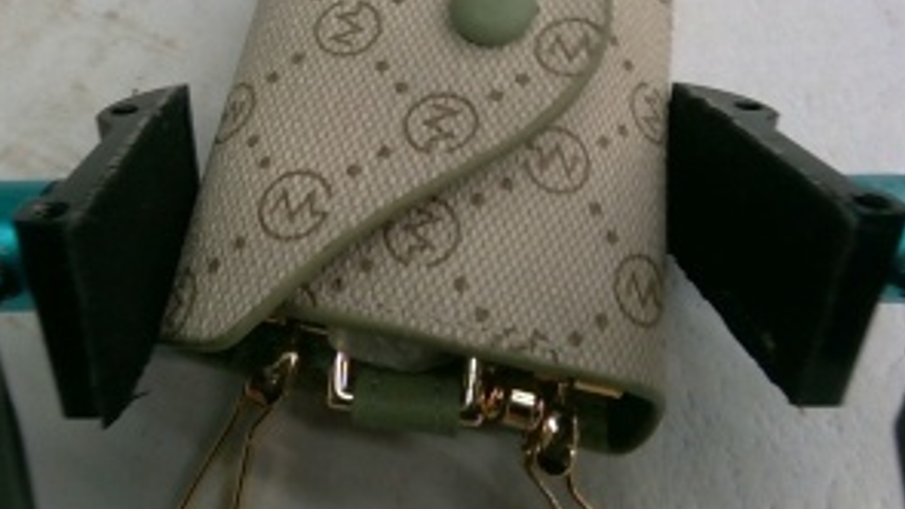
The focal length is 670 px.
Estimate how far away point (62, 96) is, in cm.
10.9
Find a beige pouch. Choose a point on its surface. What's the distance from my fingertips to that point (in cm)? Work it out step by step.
Where the fingertips would meet: at (426, 203), depth ≈ 11.2 cm
Beige pouch: at (431, 216), depth ≈ 7.7 cm
Ahead = object depth − fingertip depth = 7.7 − 11.2 = -3.5 cm
Right of the fingertips ≈ -0.2 cm
Down from the fingertips ≈ -0.1 cm
Straight-line distance = √(ahead² + right² + down²) = √((-3.5)² + (-0.2)² + (-0.1)²) = 3.5 cm
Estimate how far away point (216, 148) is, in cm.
8.0
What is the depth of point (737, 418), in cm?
9.2
